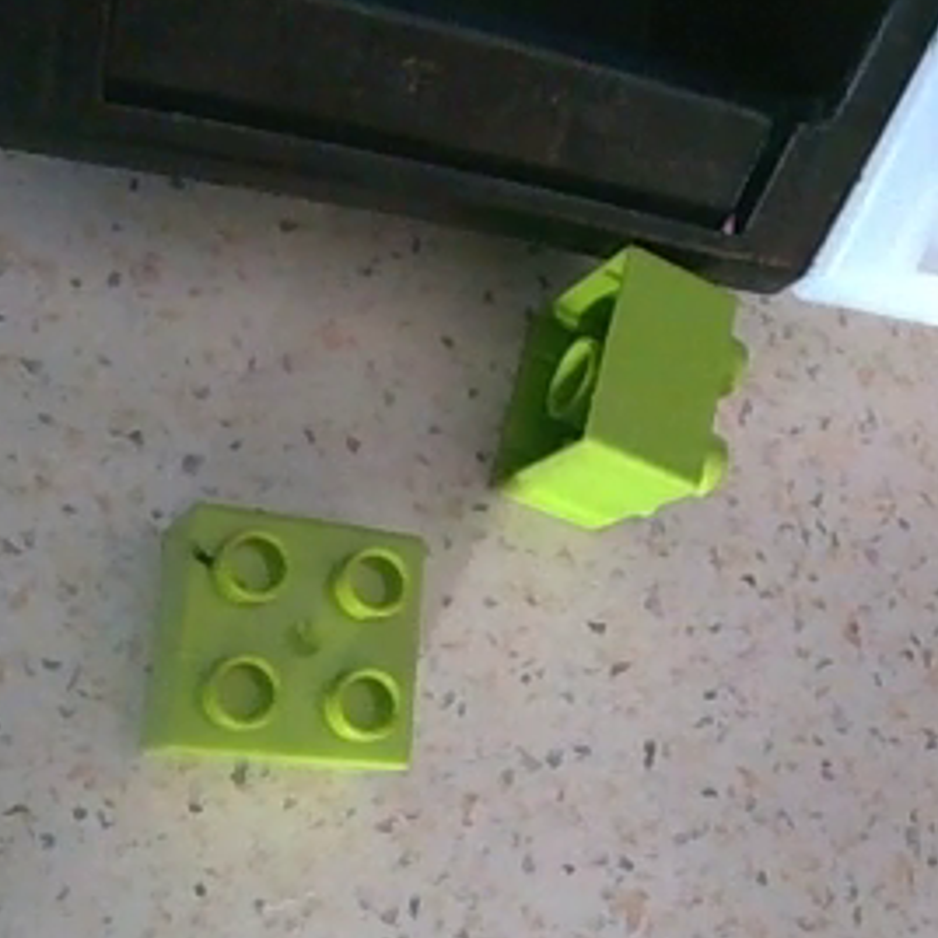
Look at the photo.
Which way should the camera turn, left or right, for the green brick located at (285, 642) to leave the frame before whatever is at the centre of the current view does?
(1) right
(2) left
1
If this image loads line by line from the top down, which of the green brick located at (285, 642) or the tilted brick located at (624, 390) appears on screen first?
(1) the green brick
(2) the tilted brick
2
A point further along the ray from the green brick located at (285, 642) past the tilted brick located at (624, 390) lies on which side of the tilted brick located at (624, 390), left or right?
(1) right
(2) left
1
